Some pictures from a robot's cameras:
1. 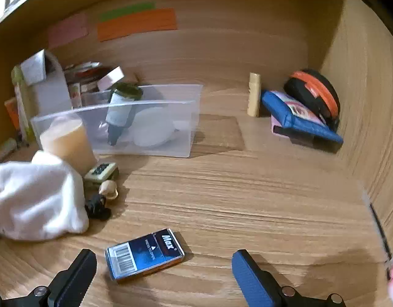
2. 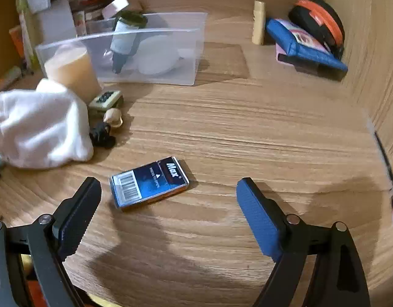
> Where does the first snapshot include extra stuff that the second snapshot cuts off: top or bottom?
top
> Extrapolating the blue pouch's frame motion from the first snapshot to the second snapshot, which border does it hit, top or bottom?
top
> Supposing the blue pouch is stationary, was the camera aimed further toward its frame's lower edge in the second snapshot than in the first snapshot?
yes
